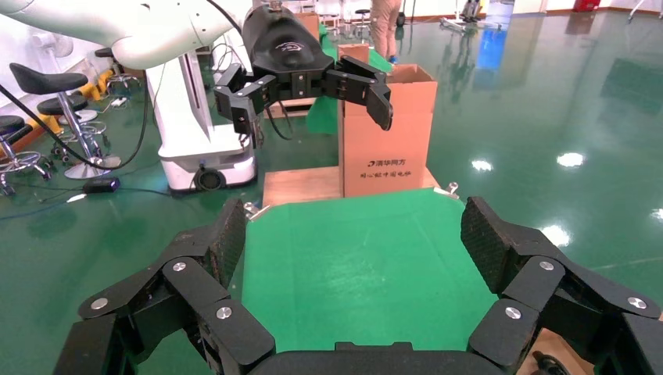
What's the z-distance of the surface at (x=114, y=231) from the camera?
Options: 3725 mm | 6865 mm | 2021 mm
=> 2021 mm
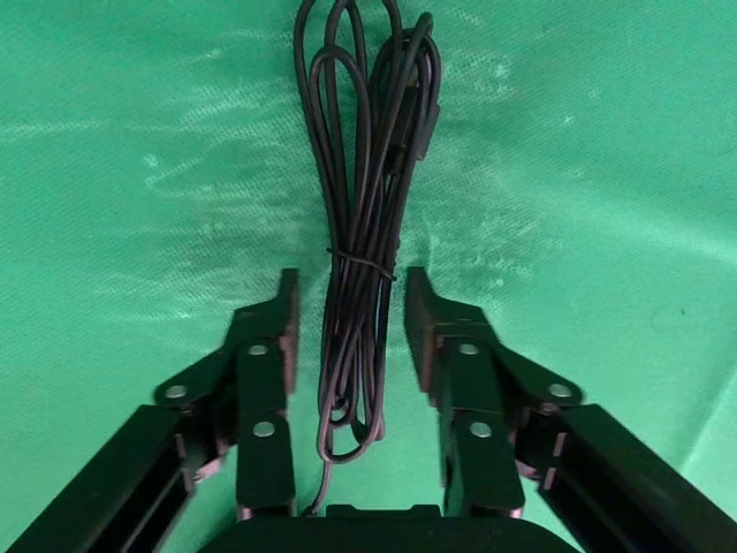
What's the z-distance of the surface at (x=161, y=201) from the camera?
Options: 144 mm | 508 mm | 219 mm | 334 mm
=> 144 mm
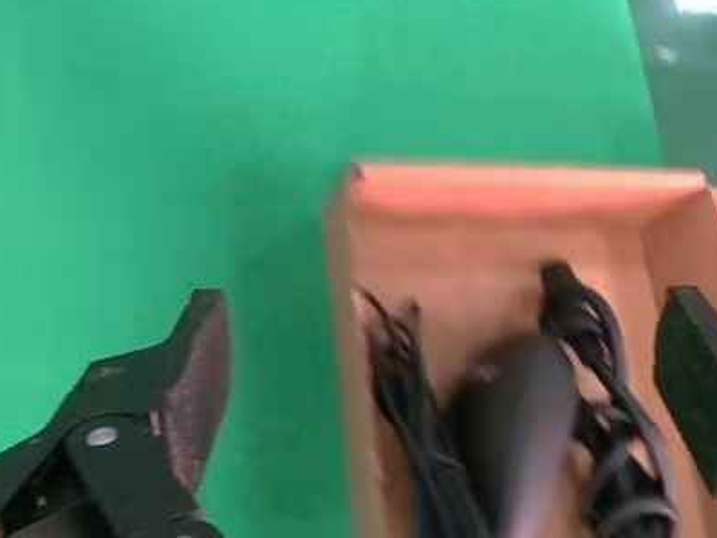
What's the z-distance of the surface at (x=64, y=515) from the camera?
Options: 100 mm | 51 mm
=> 100 mm
